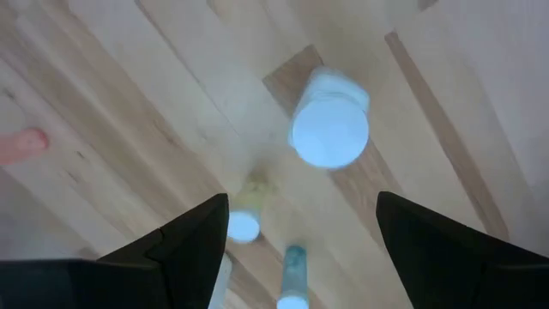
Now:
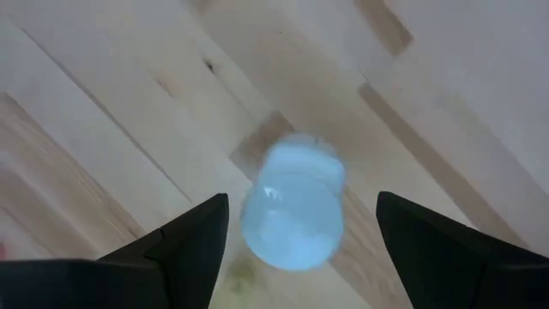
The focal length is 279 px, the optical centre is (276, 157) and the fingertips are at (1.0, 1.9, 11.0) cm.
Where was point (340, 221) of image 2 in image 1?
[366, 138]
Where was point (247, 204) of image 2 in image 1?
[295, 117]
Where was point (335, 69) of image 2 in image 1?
[369, 14]
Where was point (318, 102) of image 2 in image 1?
[348, 42]
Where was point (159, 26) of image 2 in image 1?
out of view
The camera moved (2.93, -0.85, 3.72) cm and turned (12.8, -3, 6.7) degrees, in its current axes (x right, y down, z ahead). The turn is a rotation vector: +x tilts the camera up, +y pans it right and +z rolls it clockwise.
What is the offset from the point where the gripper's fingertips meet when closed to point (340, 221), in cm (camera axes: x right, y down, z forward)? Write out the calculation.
Match in image 1: (366, 138)
Lens distortion: small
With the camera's turn undone = (366, 138) rotated by (-12.8, 3, -6.7) degrees = (384, 189)
Disparity in x = 384 - 340 = 44 px
Pixels from centre = 384 - 276 = 108 px
Depth = (focal length * move right - pixels from centre * move ahead) / disparity = (279 * 2.93 - 108 * 3.72) / 44 = (817.47 - 401.76) / 44 = 415.71 / 44 = 9.4 cm
Right of the camera = (x - centre x) * depth / focal length = (340 - 276) * 9.4 / 279 = 2.2 cm
Down from the camera = (y - centre y) * depth / focal length = (221 - 157) * 9.4 / 279 = 2.2 cm
From the fingertips = (right, down, depth) - fingertips = (2.2, 2.2, 9.4) - (1.0, 1.9, 11.0) = (1.2, 0.3, -1.6) cm
Between the fingers? yes
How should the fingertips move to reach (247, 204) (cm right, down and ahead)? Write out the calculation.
Match in image 1: (295, 117)
Lens distortion: small
With the camera's turn undone = (295, 117) rotated by (-12.8, 3, -6.7) degrees = (308, 177)
Disparity in x = 308 - 247 = 61 px
Pixels from centre = 308 - 276 = 32 px
Depth = (focal length * move right - pixels from centre * move ahead) / disparity = (279 * 2.93 - 32 * 3.72) / 61 = (817.47 - 119.04) / 61 = 698.43 / 61 = 11.4 cm
Right of the camera = (x - centre x) * depth / focal length = (247 - 276) * 11.4 / 279 = -1.2 cm
Down from the camera = (y - centre y) * depth / focal length = (204 - 157) * 11.4 / 279 = 1.9 cm
From the fingertips = (right, down, depth) - fingertips = (-1.2, 1.9, 11.4) - (1.0, 1.9, 11.0) = (-2.2, 0.0, 0.4) cm
Between the fingers? maybe
